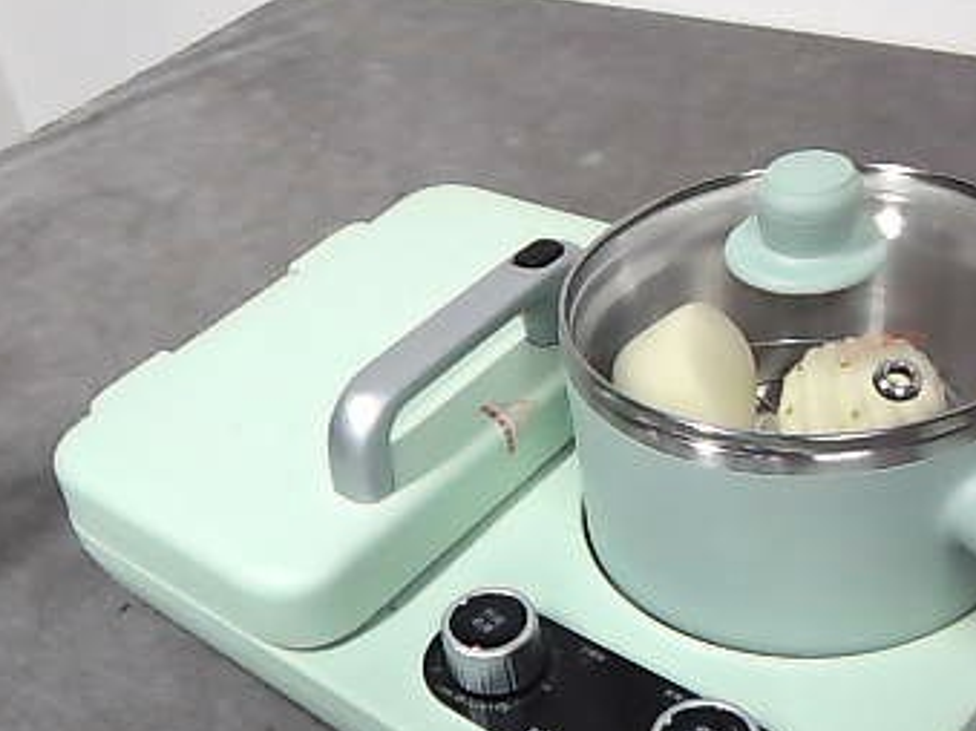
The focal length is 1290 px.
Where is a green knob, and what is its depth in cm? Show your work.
Location: (813, 208)
Endpoints: (806, 151), (806, 294)
Apparent span = 294 − 151 = 143 px
Actual span ≈ 4.4 cm
Depth = focal length × actual span / apparent span = 1290 × 4.4 / 143 = 39.7 cm
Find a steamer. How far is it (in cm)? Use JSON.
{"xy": [813, 522], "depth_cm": 38.3}
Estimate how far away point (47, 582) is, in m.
0.606
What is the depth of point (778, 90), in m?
0.826
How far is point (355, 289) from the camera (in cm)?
57.7
